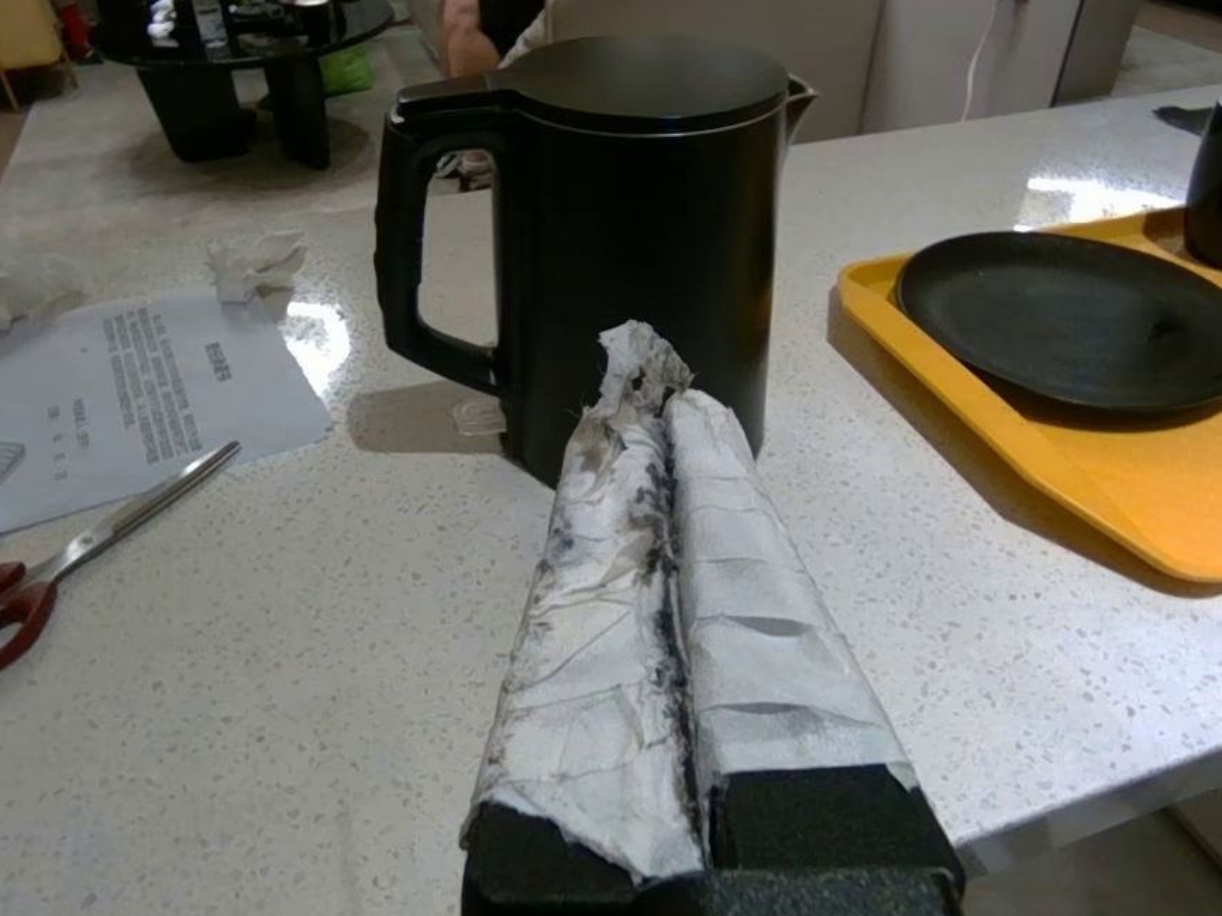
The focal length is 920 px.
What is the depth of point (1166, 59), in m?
3.431
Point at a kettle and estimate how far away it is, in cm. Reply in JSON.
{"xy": [625, 221], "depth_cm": 36.6}
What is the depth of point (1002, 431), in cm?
44.3
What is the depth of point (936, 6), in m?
1.967
